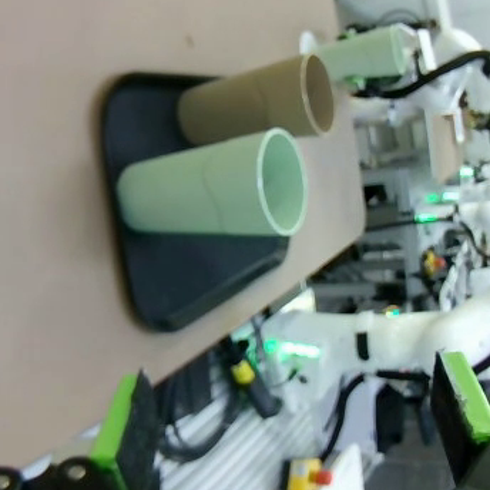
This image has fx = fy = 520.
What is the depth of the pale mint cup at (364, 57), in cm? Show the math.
Actual size ≈ 7.2 cm
Edges: (360, 35), (368, 77)
Size in the image = √((368 − 360)² + (77 − 35)²) = 43 px
Distance = focal length × actual size ÷ size in the image = 520 × 7.2 ÷ 43 = 87.1 cm
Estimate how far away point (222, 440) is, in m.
0.83
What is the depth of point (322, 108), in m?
0.55
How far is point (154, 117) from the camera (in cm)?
53.3
